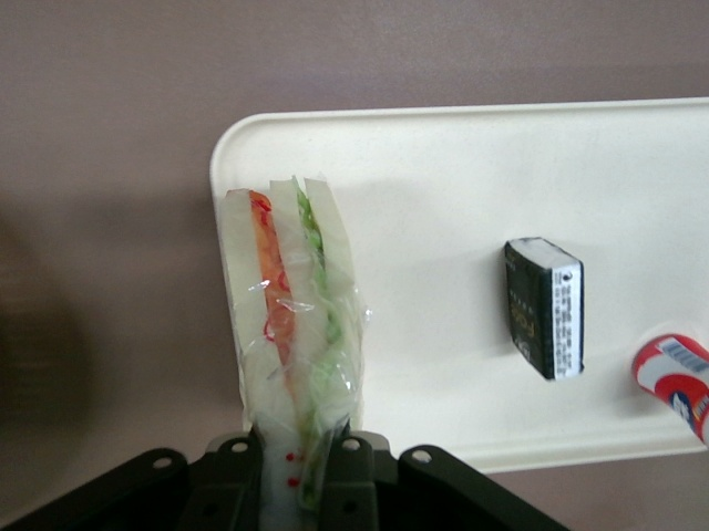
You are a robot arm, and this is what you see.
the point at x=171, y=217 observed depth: 26.1 cm
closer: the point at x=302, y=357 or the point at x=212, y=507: the point at x=212, y=507
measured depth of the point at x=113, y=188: 25.3 cm
